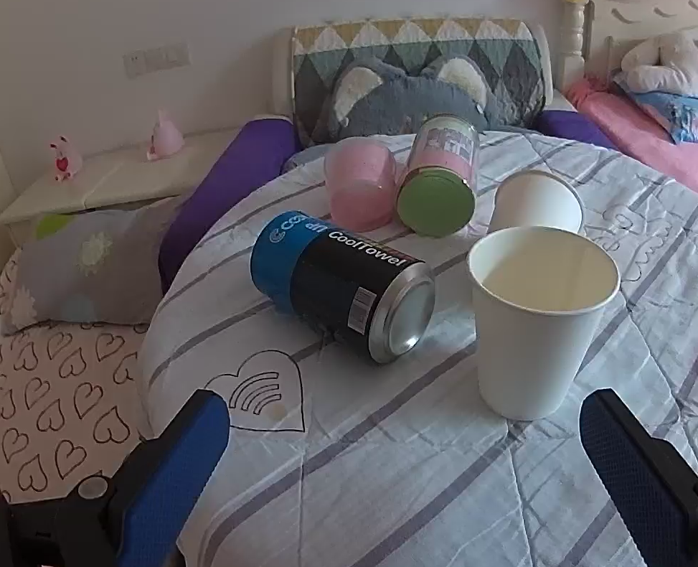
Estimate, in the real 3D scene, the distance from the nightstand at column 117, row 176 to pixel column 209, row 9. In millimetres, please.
586 mm
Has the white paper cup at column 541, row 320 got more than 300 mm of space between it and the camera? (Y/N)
N
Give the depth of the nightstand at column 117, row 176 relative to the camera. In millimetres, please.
1233 mm
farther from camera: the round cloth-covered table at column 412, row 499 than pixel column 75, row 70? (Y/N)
N
